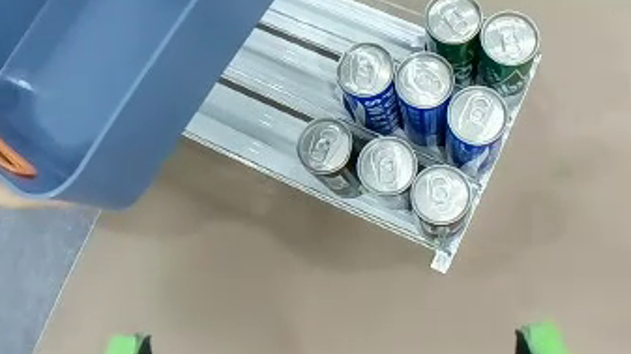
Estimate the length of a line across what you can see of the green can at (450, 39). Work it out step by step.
Physical size ≈ 4.4 cm
Edge pixels: (427, 39), (478, 39)
Size in pixels = 478 - 427 = 51 px
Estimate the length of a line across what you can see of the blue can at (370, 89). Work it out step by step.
Physical size ≈ 4.4 cm
Edge pixels: (343, 93), (393, 86)
Size in pixels = √((393 - 343)² + (93 - 86)²) = 50 px
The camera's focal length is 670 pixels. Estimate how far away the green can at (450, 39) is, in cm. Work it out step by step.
Distance from the camera = focal length · physical size / size in pixels = 670 · 4.4 / 51 = 57.8 cm
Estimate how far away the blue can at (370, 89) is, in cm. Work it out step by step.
Distance from the camera = focal length · physical size / size in pixels = 670 · 4.4 / 50 = 59.0 cm
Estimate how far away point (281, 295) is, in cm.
68.5
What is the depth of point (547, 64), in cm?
70.6
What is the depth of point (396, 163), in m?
0.575
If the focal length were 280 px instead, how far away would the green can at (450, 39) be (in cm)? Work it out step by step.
Distance from the camera = focal length · physical size / size in pixels = 280 · 4.4 / 51 = 24.2 cm
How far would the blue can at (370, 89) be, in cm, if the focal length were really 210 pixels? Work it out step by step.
Distance from the camera = focal length · physical size / size in pixels = 210 · 4.4 / 50 = 18.5 cm
